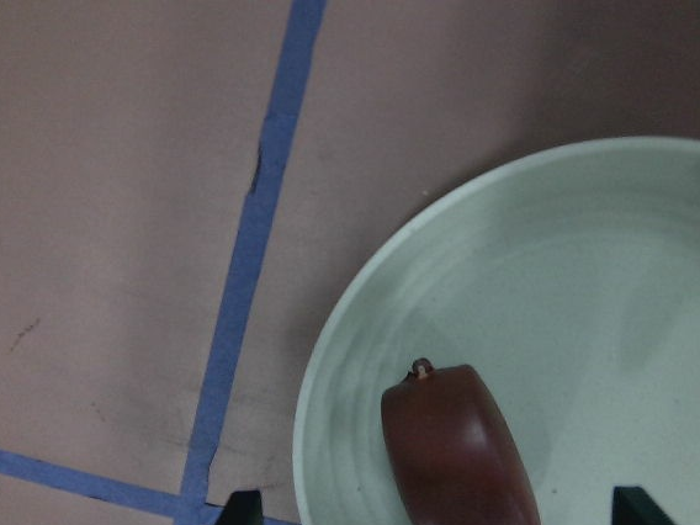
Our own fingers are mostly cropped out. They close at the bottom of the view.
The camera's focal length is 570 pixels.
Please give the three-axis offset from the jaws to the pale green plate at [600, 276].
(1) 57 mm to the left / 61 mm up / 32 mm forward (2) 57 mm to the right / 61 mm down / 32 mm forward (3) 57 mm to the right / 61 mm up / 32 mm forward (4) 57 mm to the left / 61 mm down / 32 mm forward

(3) 57 mm to the right / 61 mm up / 32 mm forward

